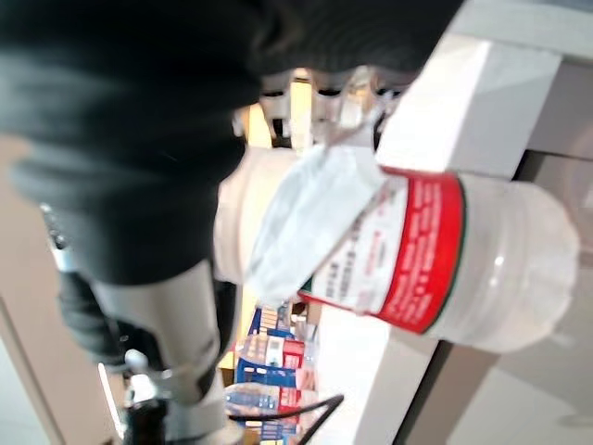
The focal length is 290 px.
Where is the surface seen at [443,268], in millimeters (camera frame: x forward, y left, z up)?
(113, -62, -12)

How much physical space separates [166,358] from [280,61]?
0.109 meters

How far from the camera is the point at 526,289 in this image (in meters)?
0.114

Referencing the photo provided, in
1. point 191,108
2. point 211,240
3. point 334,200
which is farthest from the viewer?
point 334,200

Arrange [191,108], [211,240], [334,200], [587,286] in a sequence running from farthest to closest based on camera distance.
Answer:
[587,286], [334,200], [211,240], [191,108]

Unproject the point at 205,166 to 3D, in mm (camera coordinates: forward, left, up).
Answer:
(64, 17, 15)

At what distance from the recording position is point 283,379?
1.961 ft

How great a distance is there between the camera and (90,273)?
2.95 inches

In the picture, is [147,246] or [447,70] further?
[447,70]

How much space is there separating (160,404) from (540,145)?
28.8 centimetres

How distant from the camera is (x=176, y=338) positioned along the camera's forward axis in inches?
4.26

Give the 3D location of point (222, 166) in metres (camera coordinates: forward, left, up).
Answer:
(0.066, 0.013, 0.016)

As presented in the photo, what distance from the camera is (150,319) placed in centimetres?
9.6

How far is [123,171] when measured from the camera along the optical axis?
0.056 metres

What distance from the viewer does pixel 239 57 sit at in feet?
0.179

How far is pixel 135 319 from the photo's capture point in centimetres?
9.5

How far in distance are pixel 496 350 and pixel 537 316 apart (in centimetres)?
2.4

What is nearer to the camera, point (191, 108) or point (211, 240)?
point (191, 108)

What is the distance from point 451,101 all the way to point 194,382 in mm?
224

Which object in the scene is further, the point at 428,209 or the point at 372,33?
the point at 428,209

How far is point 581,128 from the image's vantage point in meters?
0.166

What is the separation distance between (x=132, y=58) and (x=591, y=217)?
239mm

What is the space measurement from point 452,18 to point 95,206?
8.9 cm
